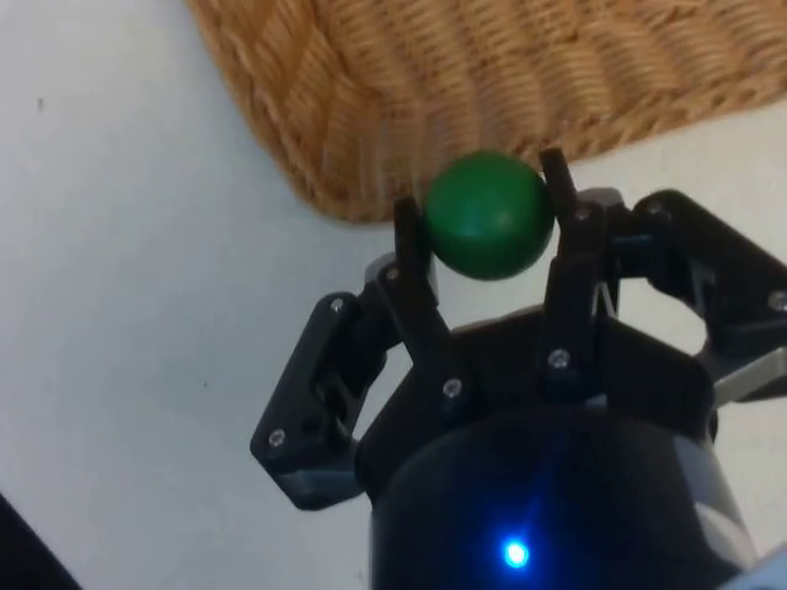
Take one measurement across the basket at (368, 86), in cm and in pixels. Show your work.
Actual size ≈ 19.1 cm
Edge pixels: (241, 111), (738, 111)
Size in the image = 738 − 241 = 497 px
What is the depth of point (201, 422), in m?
0.485
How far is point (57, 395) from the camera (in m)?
0.472
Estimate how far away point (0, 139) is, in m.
0.367
